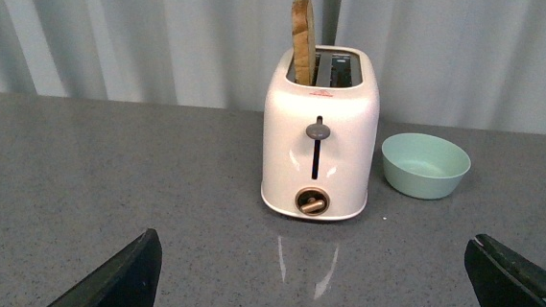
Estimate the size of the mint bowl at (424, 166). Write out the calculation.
Real size ~ 11.6 cm
Edge pixels: (384, 166), (469, 166)
Size in the image = 469 - 384 = 85 px
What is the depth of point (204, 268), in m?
0.411
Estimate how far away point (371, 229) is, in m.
0.467
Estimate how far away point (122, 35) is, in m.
0.728
